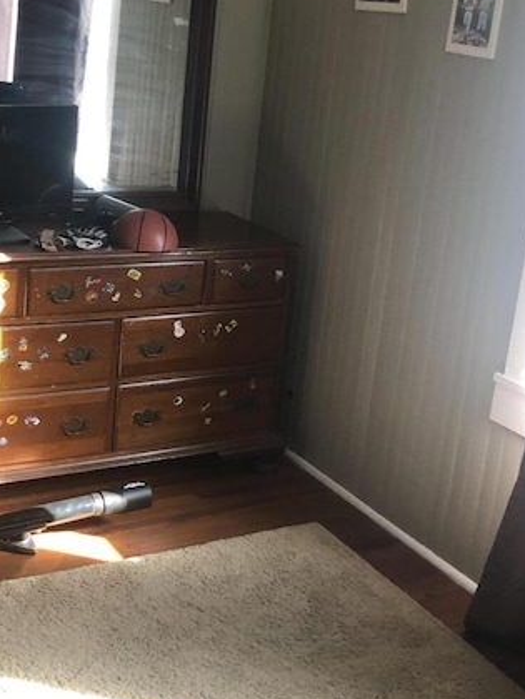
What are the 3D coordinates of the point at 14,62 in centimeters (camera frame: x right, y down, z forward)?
(-77, -89, 361)

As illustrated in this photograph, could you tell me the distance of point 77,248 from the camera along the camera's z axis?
11.4 feet

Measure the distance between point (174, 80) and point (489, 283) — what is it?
136 centimetres

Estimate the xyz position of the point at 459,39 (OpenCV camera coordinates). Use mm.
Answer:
(547, -865, 3278)

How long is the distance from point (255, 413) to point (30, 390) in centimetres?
82

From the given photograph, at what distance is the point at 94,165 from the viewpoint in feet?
12.8

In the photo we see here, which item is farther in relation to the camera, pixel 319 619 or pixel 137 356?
pixel 137 356

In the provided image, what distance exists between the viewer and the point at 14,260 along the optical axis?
3.33m

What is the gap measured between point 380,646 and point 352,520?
76 cm

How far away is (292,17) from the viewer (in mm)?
3999

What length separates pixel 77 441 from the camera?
366 centimetres

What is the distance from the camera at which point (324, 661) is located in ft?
9.59

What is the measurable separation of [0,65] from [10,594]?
5.28 feet

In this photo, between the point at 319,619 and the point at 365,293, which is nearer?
the point at 319,619

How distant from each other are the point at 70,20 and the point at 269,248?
0.95m

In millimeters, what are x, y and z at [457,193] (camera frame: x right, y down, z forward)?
(551, -441, 3338)

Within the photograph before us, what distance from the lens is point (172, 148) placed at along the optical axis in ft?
13.2

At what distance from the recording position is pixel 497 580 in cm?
305

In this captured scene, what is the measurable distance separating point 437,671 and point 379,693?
20 centimetres

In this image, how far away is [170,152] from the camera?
4022 mm
